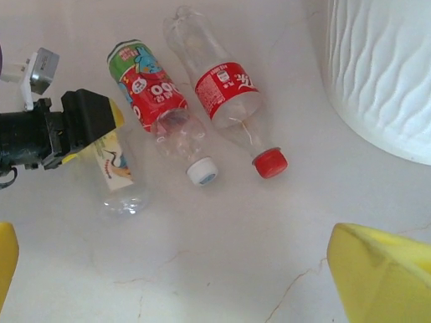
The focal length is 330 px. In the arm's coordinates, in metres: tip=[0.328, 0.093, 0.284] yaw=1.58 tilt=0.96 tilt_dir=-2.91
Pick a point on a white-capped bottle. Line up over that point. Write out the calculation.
White-capped bottle: at (182, 143)
Where the gripper would land: (252, 270)
Gap right in the picture: about -0.069 m
Gap up in the picture: about 0.142 m
Picture right, in the arm's axes = (cos(yaw), sin(yaw)) = (cos(1.58), sin(1.58)) = (-0.009, 1.000)
Picture up, in the arm's axes = (-sin(yaw), cos(yaw)) = (-1.000, -0.009)
Move = gap right * picture right + gap up * picture up = -0.069 * (-0.009, 1.000) + 0.142 * (-1.000, -0.009) = (-0.141, -0.070) m
Target = tip + move = (0.328, 0.093) + (-0.141, -0.070) = (0.187, 0.023) m
Length of the move = sqrt((-0.141)^2 + (-0.070)^2) = 0.157 m
Lined up before moving (within 0.02 m)? 0.157 >= 0.02, so no
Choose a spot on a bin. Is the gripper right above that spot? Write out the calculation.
Bin: at (379, 47)
Where the gripper would land: (252, 270)
Gap right in the picture: about 0.105 m
Gap up in the picture: about 0.125 m
Picture right, in the arm's axes = (cos(yaw), sin(yaw)) = (cos(1.58), sin(1.58)) = (-0.009, 1.000)
Picture up, in the arm's axes = (-sin(yaw), cos(yaw)) = (-1.000, -0.009)
Move = gap right * picture right + gap up * picture up = 0.105 * (-0.009, 1.000) + 0.125 * (-1.000, -0.009) = (-0.126, 0.104) m
Target = tip + move = (0.328, 0.093) + (-0.126, 0.104) = (0.202, 0.197) m
Length of the move = sqrt((-0.126)^2 + 0.104^2) = 0.163 m
Lined up (within 0.02 m)? 0.163 >= 0.02, so no
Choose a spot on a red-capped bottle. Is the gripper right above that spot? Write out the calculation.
Red-capped bottle: at (228, 93)
Where the gripper would land: (252, 270)
Gap right in the picture: about -0.002 m
Gap up in the picture: about 0.169 m
Picture right, in the arm's axes = (cos(yaw), sin(yaw)) = (cos(1.58), sin(1.58)) = (-0.009, 1.000)
Picture up, in the arm's axes = (-sin(yaw), cos(yaw)) = (-1.000, -0.009)
Move = gap right * picture right + gap up * picture up = -0.002 * (-0.009, 1.000) + 0.169 * (-1.000, -0.009) = (-0.169, -0.004) m
Target = tip + move = (0.328, 0.093) + (-0.169, -0.004) = (0.159, 0.089) m
Length of the move = sqrt((-0.169)^2 + (-0.004)^2) = 0.169 m
Lined up (within 0.02 m)? 0.169 >= 0.02, so no
